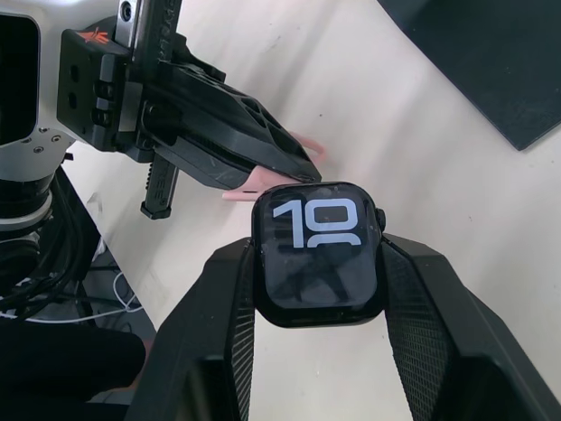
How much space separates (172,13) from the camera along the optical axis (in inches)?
5.07

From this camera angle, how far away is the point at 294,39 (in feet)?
0.81

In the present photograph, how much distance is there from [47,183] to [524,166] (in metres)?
0.27

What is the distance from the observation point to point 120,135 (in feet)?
0.44

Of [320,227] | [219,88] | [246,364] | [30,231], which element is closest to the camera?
[246,364]

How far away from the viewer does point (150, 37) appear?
12.5cm

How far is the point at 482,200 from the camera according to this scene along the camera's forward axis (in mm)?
151

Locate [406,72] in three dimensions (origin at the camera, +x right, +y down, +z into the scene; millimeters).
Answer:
(67, -73, 187)

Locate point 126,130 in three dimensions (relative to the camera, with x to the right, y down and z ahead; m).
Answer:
(-0.059, -0.031, 0.135)

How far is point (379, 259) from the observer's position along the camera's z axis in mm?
90

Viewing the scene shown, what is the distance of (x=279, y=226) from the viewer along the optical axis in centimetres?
9.3

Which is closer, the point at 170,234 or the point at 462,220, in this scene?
the point at 462,220

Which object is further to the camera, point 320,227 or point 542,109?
point 542,109

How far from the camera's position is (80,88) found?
0.13 m

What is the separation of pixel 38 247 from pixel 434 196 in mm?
297

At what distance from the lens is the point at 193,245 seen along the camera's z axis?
0.26 m

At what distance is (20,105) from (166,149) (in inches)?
2.18

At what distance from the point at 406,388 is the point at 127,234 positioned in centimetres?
29.9

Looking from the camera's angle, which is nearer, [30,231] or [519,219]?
[519,219]

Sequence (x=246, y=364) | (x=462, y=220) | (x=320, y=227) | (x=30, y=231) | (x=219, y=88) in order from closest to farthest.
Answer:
(x=246, y=364) → (x=320, y=227) → (x=219, y=88) → (x=462, y=220) → (x=30, y=231)

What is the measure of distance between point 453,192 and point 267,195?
3.99 inches

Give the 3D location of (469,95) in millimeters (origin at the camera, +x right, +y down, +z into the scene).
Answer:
(87, -53, 162)

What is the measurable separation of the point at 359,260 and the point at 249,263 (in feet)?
0.09
